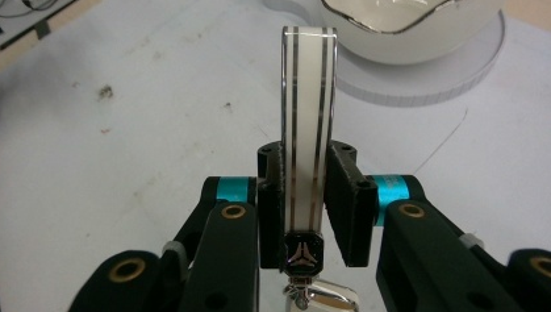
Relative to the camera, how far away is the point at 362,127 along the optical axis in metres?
0.244

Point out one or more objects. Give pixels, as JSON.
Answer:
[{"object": "metal tag", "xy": [325, 300]}, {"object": "cracked-egg-shaped white bowl", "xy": [405, 24]}]

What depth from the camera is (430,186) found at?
0.212 meters

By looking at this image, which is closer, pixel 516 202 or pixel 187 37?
pixel 516 202

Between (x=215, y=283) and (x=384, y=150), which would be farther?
(x=384, y=150)

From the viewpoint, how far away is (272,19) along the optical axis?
1.066ft

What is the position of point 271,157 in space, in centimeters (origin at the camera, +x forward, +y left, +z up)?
(9.3, 0.1, 0.0)

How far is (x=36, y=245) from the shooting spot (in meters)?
0.257

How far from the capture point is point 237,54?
1.024 feet

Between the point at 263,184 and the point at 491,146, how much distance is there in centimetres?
21.6

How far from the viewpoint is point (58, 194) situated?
0.278 metres

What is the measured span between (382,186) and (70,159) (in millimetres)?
323

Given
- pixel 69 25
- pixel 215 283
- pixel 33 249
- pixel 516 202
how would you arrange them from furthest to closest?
pixel 69 25
pixel 33 249
pixel 516 202
pixel 215 283

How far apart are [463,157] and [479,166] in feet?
0.039

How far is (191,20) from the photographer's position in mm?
354

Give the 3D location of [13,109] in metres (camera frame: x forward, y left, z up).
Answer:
(0.349, 0.323, 0.057)

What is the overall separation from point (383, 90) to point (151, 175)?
0.220 m

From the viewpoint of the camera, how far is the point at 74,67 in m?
0.361
